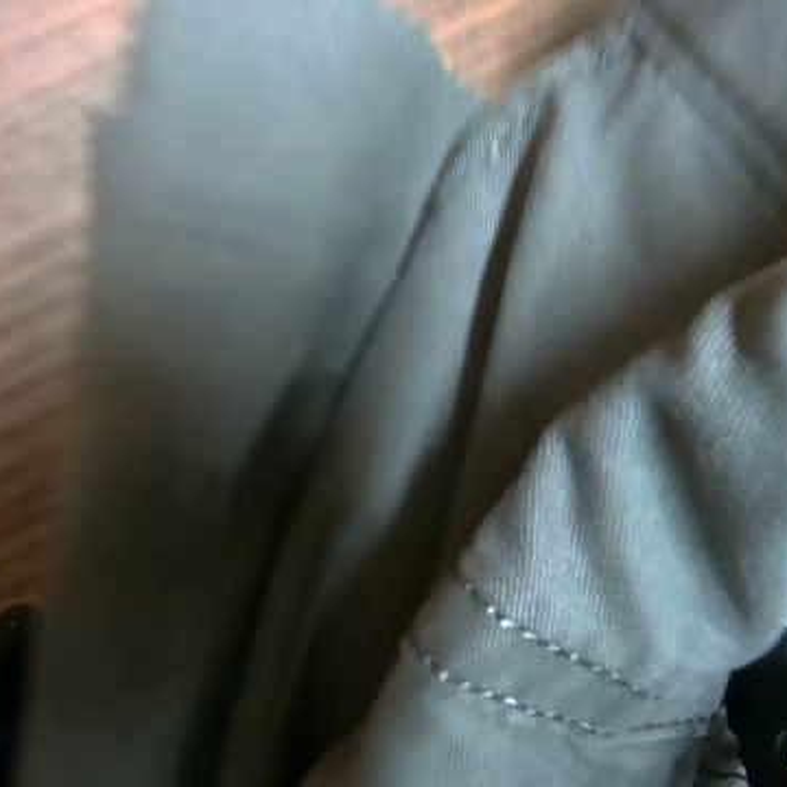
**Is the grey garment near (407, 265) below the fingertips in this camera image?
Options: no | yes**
no

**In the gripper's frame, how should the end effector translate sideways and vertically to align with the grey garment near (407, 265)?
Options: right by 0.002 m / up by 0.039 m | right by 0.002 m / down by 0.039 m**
right by 0.002 m / up by 0.039 m

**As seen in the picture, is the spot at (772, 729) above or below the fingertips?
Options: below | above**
below

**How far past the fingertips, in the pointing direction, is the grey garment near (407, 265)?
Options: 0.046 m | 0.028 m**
0.046 m

